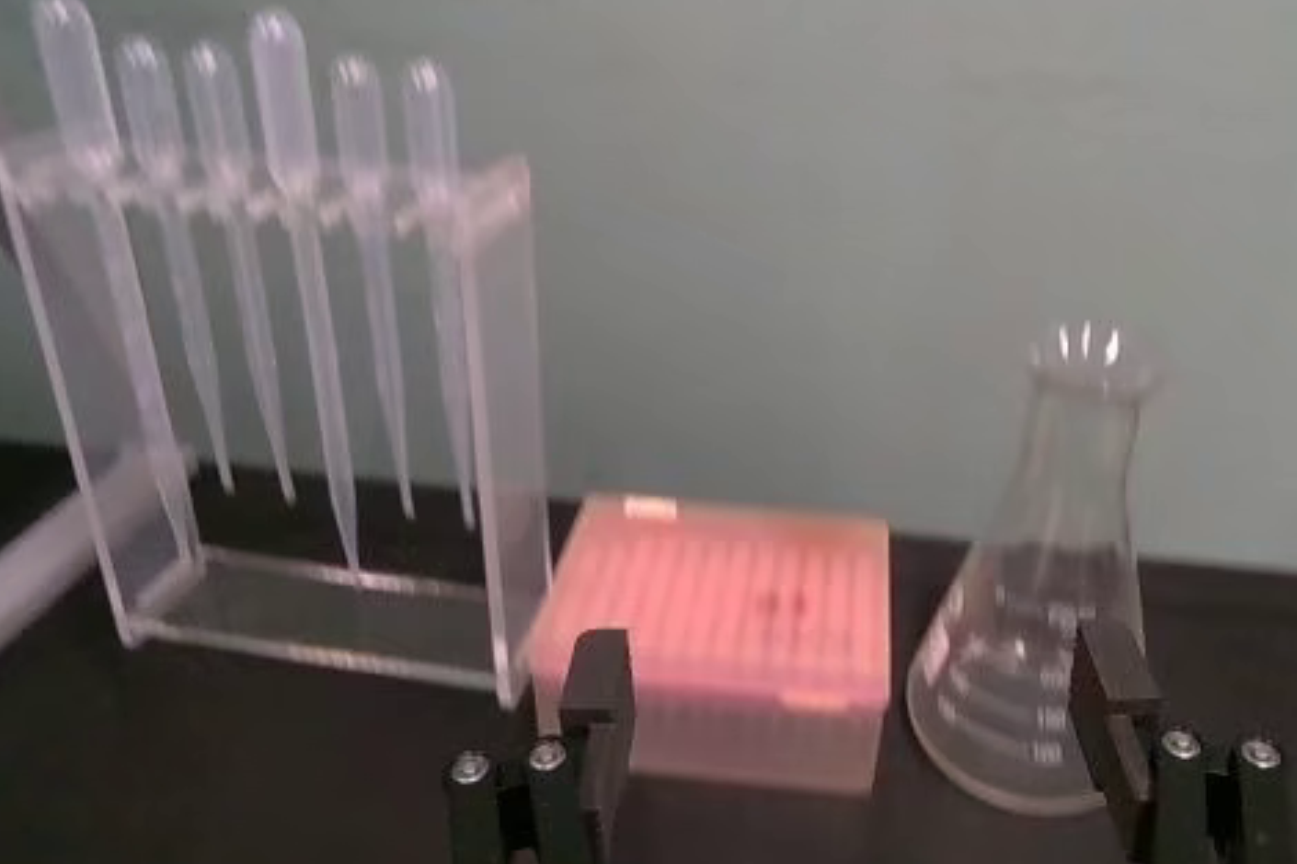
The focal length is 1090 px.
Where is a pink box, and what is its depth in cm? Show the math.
Position in the image: (751, 611)
Edge pixels: (537, 624), (886, 659)
Size in pixels = √((886 − 537)² + (659 − 624)²) = 351 px
Physical size ≈ 11.4 cm
Distance from the camera = focal length × physical size ÷ size in pixels = 1090 × 11.4 ÷ 351 = 35.4 cm
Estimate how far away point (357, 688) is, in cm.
39.1
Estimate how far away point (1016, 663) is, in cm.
34.4
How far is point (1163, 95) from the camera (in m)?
0.69
